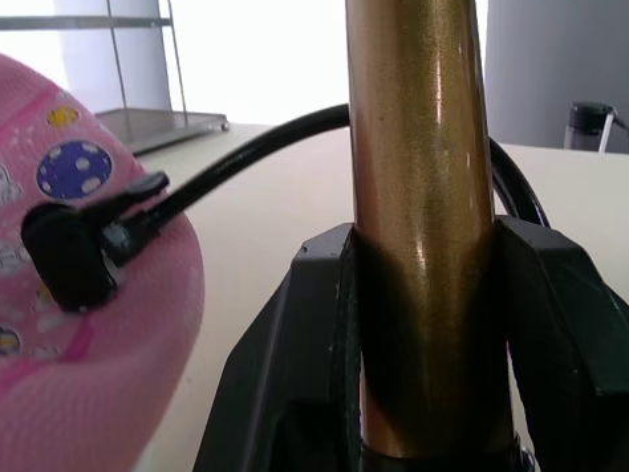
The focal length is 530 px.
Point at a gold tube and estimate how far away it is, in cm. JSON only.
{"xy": [435, 383], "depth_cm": 8.3}
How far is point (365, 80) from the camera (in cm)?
9.5
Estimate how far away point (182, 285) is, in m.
0.163
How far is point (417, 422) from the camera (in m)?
0.083
